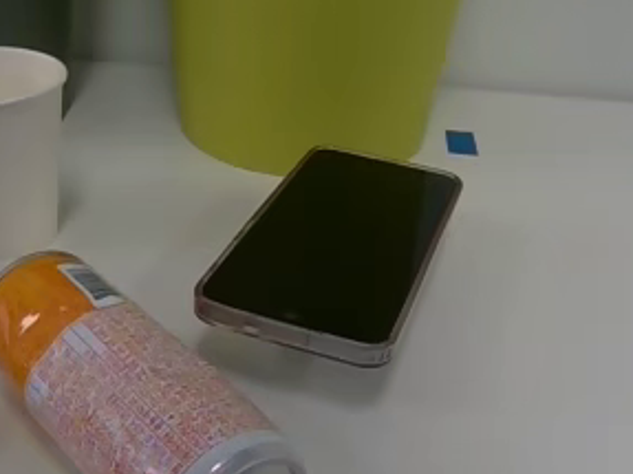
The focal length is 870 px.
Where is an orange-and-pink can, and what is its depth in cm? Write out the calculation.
Pixel: (137, 408)
Endpoints: (75, 468), (198, 358)
Size in the image = √((198 - 75)² + (468 - 358)²) = 165 px
Physical size ≈ 5.3 cm
Depth = focal length × physical size / size in the image = 870 × 5.3 / 165 = 27.9 cm
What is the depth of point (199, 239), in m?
0.440
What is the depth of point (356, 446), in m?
0.324
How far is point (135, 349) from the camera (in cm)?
27.8
